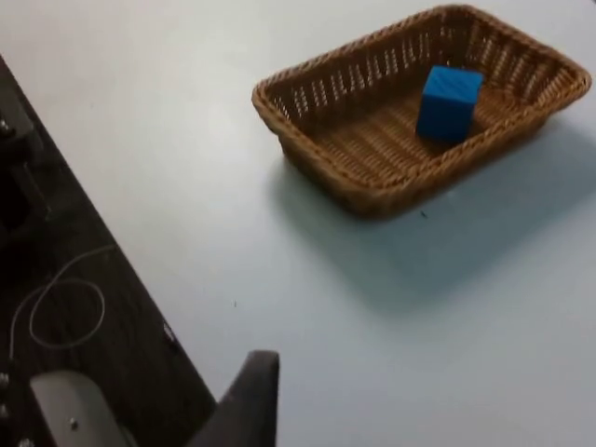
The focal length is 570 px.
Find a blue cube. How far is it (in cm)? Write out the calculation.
Pixel: (450, 93)
Edges: (440, 139), (456, 69)
Size in pixels = √((456 − 440)² + (139 − 69)²) = 72 px
Actual size ≈ 7.0 cm
Distance = focal length × actual size ÷ size in pixels = 570 × 7.0 ÷ 72 = 55.4 cm
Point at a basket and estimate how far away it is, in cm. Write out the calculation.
Pixel: (342, 109)
Edges: (295, 164), (538, 43)
Size in pixels = √((538 − 295)² + (164 − 43)²) = 271 px
Actual size ≈ 28.8 cm
Distance = focal length × actual size ÷ size in pixels = 570 × 28.8 ÷ 271 = 60.6 cm
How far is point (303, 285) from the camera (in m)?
0.475
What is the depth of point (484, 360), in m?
0.429
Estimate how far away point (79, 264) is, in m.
1.405
